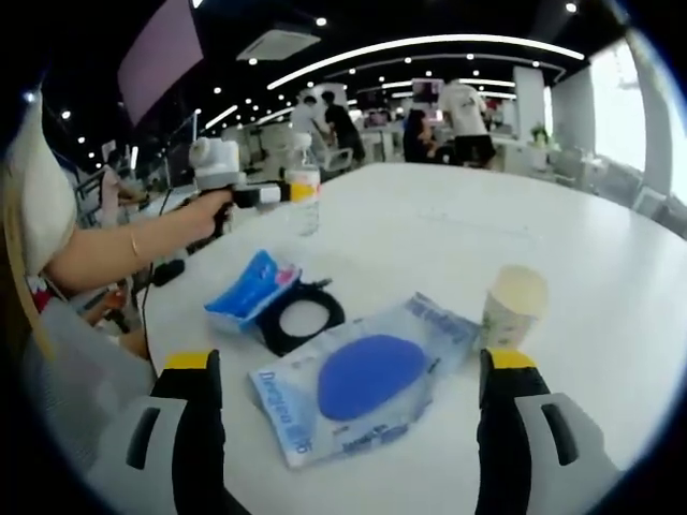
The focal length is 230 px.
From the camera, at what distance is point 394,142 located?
141.04 inches

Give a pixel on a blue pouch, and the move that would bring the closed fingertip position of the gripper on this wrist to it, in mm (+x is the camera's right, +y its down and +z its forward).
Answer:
(251,290), offset (-141, -6, 158)

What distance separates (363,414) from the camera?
0.158m

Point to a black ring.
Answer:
(301, 319)

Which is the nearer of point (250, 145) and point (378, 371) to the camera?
point (378, 371)

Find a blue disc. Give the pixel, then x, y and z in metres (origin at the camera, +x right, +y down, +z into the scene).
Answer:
[364, 381], at (0.015, 0.116, 0.183)

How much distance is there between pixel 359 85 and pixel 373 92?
6.454 ft

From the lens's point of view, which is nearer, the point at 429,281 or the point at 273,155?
the point at 429,281

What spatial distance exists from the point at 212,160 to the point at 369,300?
0.912 ft

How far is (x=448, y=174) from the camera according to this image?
2.625ft

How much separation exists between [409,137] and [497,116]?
3.361 m

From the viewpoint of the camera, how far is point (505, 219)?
16.75 inches

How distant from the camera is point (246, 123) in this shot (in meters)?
4.250

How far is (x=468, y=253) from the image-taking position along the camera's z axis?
1.121 ft

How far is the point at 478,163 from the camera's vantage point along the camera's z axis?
211.9 cm

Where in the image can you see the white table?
(579, 232)

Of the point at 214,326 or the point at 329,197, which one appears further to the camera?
the point at 329,197

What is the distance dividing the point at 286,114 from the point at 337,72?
5.082 feet

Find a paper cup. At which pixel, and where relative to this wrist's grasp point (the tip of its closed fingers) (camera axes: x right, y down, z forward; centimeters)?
(513,306), offset (12.2, -1.3, 1.7)

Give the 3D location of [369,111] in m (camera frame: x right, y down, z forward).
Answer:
(0.338, -2.211, 3.034)

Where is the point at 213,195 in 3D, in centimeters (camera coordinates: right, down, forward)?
(-18.1, -7.7, 26.0)

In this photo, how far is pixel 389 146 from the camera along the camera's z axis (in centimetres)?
348.4
